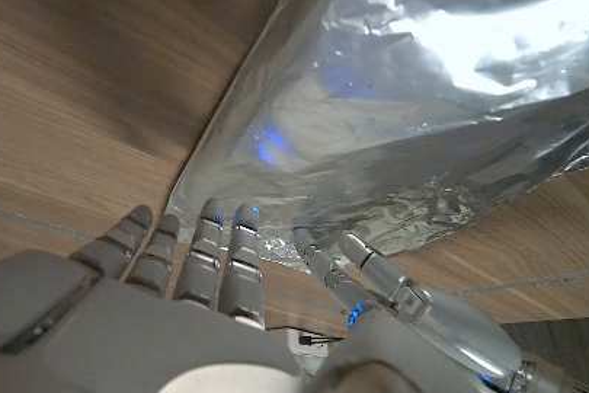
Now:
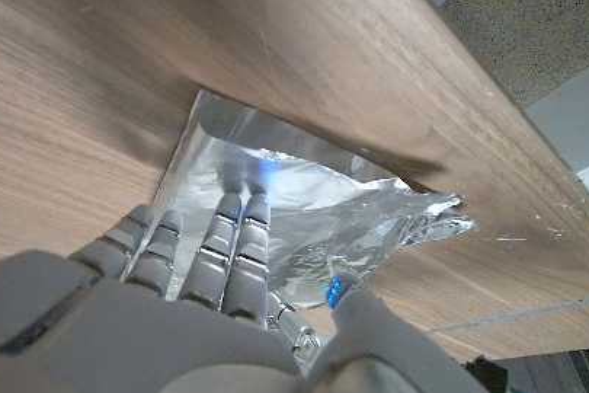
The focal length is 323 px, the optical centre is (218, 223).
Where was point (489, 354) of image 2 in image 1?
[557, 313]
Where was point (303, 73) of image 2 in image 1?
out of view
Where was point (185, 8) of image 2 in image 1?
out of view
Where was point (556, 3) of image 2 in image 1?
out of view
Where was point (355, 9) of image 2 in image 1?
out of view
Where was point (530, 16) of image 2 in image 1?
out of view
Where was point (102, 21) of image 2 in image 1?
out of view
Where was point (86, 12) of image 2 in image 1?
out of view
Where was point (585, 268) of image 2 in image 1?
out of view
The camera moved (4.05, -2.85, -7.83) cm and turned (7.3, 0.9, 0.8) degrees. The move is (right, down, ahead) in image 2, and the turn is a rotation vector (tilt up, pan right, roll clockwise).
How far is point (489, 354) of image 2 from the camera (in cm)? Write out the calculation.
In image 1: (557, 313)
Lens distortion: small, but non-square pixels can throw off triangulation
Depth by eye ≈ 55.6 cm
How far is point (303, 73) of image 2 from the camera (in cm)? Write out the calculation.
In image 1: out of view, so can't triangulate
Depth by eye ≈ 16.9 cm
